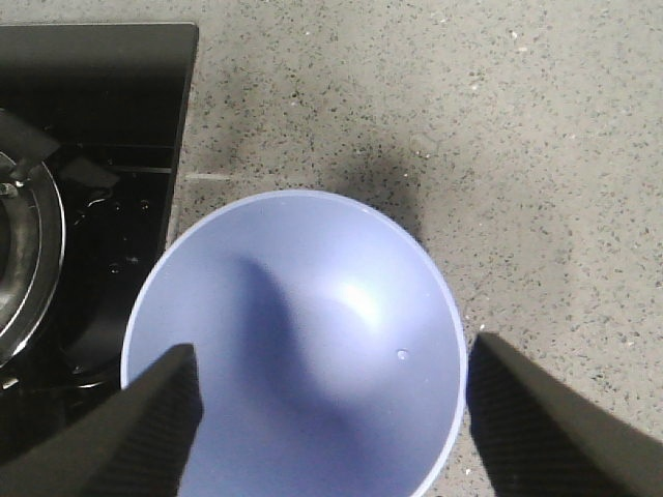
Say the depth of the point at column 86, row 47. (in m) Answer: The point at column 86, row 47 sits about 0.352 m away.
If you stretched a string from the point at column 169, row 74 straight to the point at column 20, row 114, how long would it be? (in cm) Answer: About 10.8 cm.
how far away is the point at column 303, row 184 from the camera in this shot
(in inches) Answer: 12.2 in or so.
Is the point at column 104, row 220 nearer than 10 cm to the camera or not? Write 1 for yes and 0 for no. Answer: 0
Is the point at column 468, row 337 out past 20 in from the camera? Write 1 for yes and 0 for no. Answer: 0
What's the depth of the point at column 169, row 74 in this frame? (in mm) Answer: I'd estimate 338 mm.
